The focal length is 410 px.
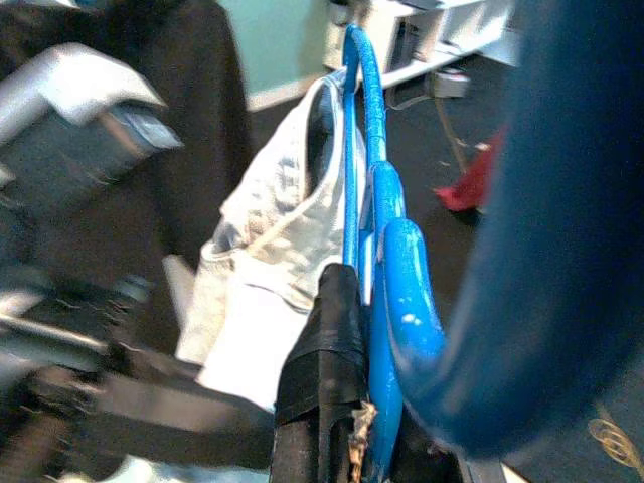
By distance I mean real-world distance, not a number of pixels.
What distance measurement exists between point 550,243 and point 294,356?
4.4 cm

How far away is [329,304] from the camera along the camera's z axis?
79 millimetres

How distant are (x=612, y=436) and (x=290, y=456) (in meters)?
1.11

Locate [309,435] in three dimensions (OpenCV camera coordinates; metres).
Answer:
(-0.002, 0.030, 0.062)

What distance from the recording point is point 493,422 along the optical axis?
5.6cm

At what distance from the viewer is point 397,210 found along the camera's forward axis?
0.310 ft

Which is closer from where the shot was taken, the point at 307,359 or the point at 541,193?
the point at 541,193

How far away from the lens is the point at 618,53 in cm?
3.9

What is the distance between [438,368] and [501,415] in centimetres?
1.0

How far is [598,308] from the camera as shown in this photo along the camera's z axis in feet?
0.15

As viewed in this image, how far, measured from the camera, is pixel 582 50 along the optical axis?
0.04 metres

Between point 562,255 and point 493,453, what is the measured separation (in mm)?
30

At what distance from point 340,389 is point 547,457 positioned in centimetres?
101.3

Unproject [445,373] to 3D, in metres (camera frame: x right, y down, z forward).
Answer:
(0.018, 0.020, 0.058)

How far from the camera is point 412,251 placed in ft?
0.23

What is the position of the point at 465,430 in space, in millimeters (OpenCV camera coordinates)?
(20, 27, 57)

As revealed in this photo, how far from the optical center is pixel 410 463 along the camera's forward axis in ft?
0.20

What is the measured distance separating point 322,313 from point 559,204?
0.04 meters

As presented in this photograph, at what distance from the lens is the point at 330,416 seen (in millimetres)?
62
